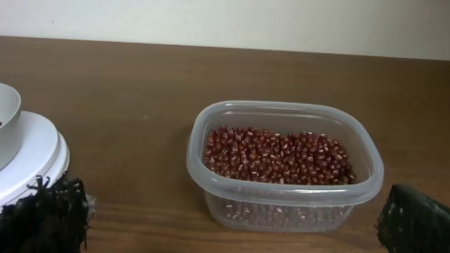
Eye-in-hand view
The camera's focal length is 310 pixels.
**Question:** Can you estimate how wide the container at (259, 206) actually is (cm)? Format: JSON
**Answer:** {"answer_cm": 15.5}

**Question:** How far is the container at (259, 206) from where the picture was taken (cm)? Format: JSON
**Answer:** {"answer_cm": 24.2}

